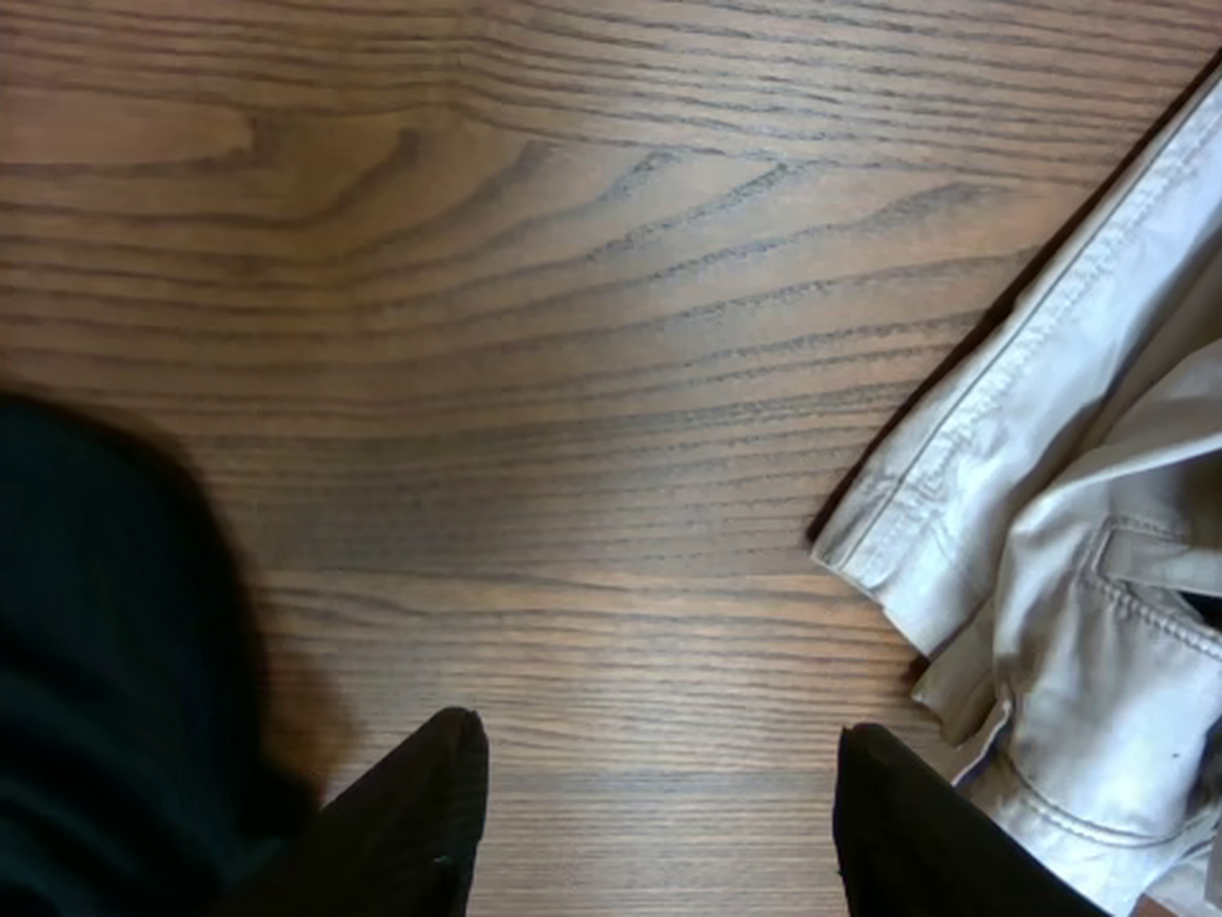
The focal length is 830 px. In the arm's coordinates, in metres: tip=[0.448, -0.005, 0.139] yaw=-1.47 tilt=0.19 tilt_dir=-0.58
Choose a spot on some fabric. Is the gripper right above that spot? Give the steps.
Fabric: at (1154, 523)
Where the gripper would land: (603, 422)
Gap right in the image ≈ 0.144 m
Gap up in the image ≈ -0.021 m
Image right, in the arm's axes = (cos(yaw), sin(yaw)) = (cos(-1.47), sin(-1.47)) = (0.101, -0.995)
Image up, in the arm's axes = (-sin(yaw), cos(yaw)) = (0.995, 0.101)
Move = gap right * image right + gap up * image up = 0.144 * (0.101, -0.995) + (-0.021) * (0.995, 0.101) = (-0.006, -0.145) m
Target = tip + move = (0.448, -0.005) + (-0.006, -0.145) = (0.442, -0.150) m
Distance to move = sqrt((-0.006)^2 + (-0.145)^2) = 0.145 m
Lined up (within 0.02 m)? 0.145 >= 0.02, so no
